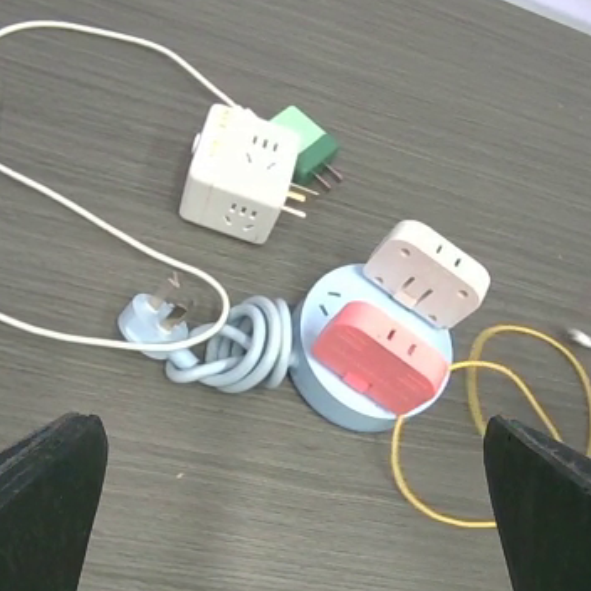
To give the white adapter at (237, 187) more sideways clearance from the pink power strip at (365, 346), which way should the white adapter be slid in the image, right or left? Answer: Left.
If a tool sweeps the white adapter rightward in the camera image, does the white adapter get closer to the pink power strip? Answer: Yes.
